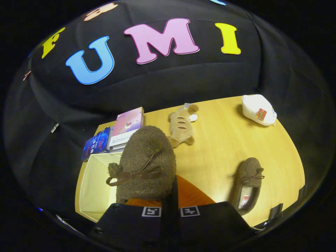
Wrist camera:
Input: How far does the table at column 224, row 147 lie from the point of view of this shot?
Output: ~41.4 cm
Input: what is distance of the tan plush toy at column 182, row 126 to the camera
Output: ~47.6 cm
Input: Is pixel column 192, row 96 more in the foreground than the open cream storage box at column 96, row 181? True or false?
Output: False
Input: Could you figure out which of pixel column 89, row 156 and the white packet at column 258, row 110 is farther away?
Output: Pixel column 89, row 156
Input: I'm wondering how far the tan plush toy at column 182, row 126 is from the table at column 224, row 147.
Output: ~20.0 cm
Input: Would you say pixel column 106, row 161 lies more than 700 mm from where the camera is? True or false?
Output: False
